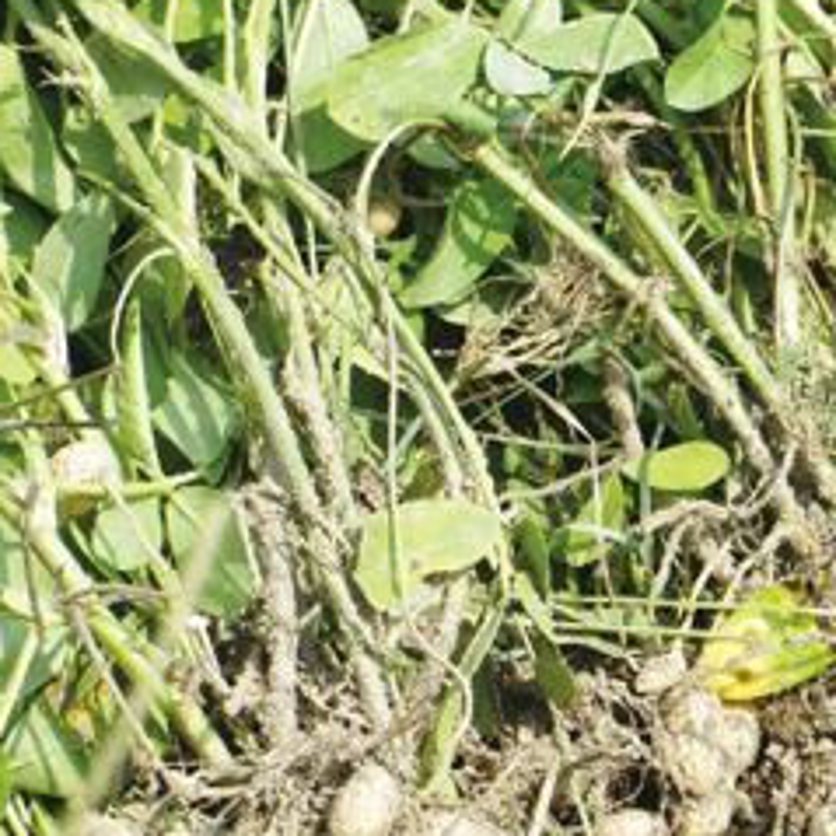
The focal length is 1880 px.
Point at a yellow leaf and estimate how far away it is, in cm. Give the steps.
Location: (757, 638)
Opposite edges: (711, 687), (813, 592)
Span in the image = √((813 − 711)² + (687 − 592)²) = 139 px
Physical span ≈ 2.8 cm
Depth = focal length × physical span ÷ span in the image = 1880 × 2.8 ÷ 139 = 37.9 cm
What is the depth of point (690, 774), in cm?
36.9
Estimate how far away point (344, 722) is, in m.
0.36
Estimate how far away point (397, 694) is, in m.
0.37
